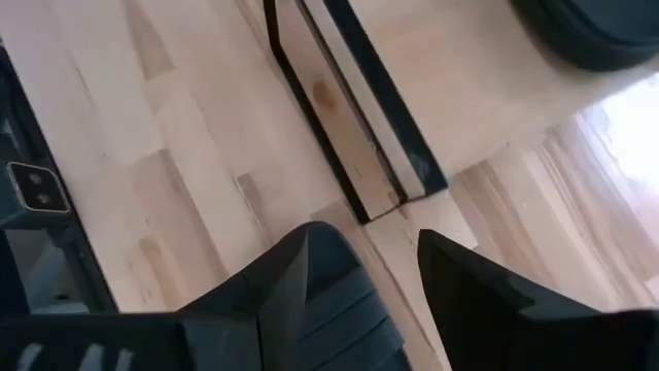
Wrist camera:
<question>Which one's further back, the point at [253, 228] or the point at [460, 279]? Format: JSON</question>
<answer>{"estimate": "point at [253, 228]"}</answer>
<question>Report the depth value at the point at [278, 94]. Report lengths in cm. No need to be exact. Format: JSON</question>
<answer>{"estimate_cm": 34}</answer>
<question>So how far is the point at [278, 94] from the point at [253, 228], in cm? No need to be exact. Format: JSON</question>
<answer>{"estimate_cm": 14}</answer>
<question>Find the distance between the point at [532, 263] and the point at [460, 279]. Report lengths in cm. No need to be exact. Format: JSON</question>
<answer>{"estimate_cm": 31}</answer>
<question>Distance of the point at [535, 238] from the lens, in cm? No need to be exact. Format: JSON</question>
<answer>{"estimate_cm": 33}</answer>
<question>Estimate the camera's range to the point at [337, 210]. Report lengths in cm. No need to be exact. Format: JSON</question>
<answer>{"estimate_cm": 32}</answer>
<question>Find the distance between the point at [532, 263] and the camera. Report lengths in cm. No need to be exact. Format: JSON</question>
<answer>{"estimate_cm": 33}</answer>
